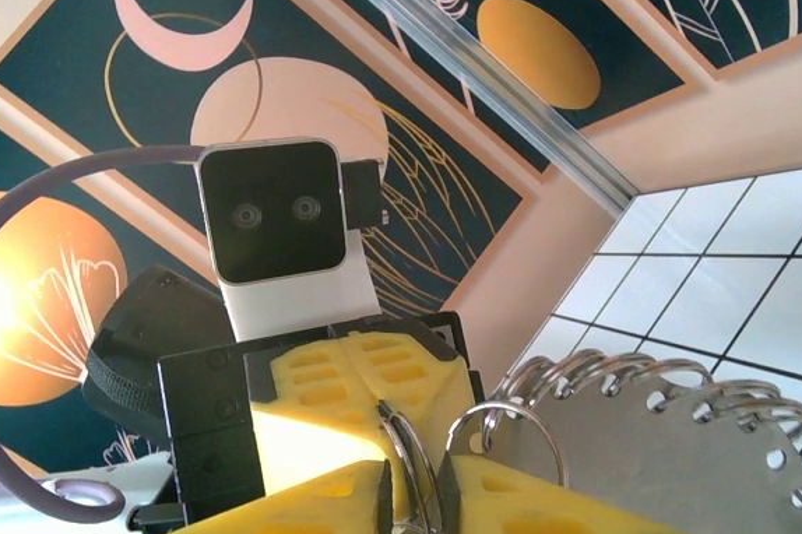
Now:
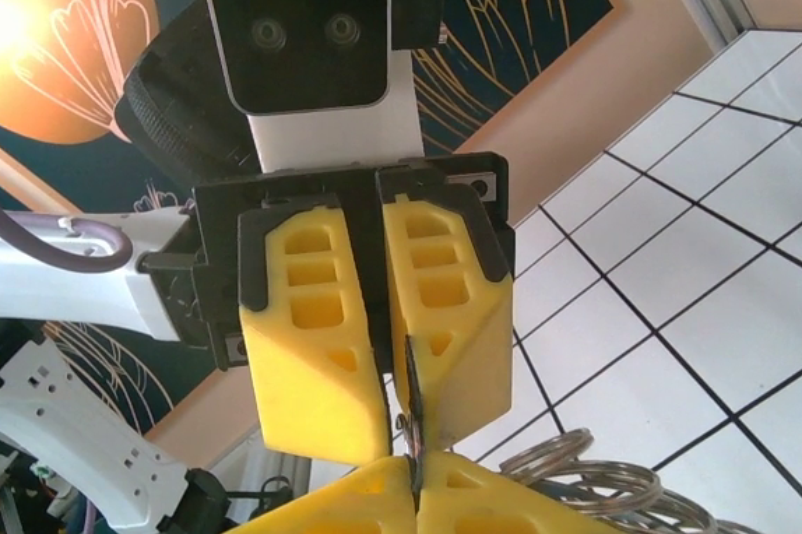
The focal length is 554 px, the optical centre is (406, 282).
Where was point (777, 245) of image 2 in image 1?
[727, 355]
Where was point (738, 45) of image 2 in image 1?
[632, 208]
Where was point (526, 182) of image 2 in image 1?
[488, 352]
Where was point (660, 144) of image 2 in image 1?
[596, 298]
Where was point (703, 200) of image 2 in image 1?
[650, 334]
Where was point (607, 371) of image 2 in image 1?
hidden
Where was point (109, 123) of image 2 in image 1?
[79, 375]
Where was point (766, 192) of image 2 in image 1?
[699, 314]
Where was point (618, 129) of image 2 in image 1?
[557, 293]
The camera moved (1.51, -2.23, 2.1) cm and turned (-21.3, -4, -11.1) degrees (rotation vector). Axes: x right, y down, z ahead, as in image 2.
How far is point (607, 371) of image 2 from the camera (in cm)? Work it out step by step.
In image 1: hidden, so can't triangulate
Estimated depth ≈ 42.9 cm
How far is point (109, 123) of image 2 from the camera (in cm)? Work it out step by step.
In image 1: (79, 375)
Lens distortion: small
Corrected for the turn = (79, 375) rotated by (21.3, 4, 11.1) degrees = (130, 107)
Disparity in x = 130 − 109 = 21 px
Pixels from centre = 130 − 406 = -276 px
Depth = (focal length × move right − pixels from centre × move ahead) / disparity = (554 × 1.51 − (-276) × 2.1) / 21 = (836.54 − (-579.6)) / 21 = 1416.14 / 21 = 67.4 cm
